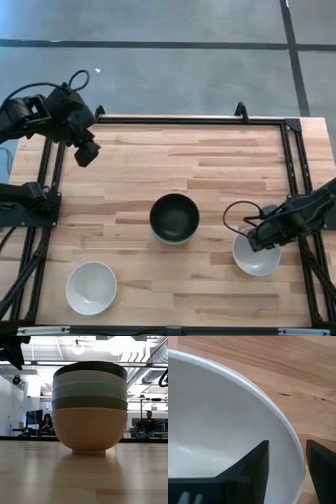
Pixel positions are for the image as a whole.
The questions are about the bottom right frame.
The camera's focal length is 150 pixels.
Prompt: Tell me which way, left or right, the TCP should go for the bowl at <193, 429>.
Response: left

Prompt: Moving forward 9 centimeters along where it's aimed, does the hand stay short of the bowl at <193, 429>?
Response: no

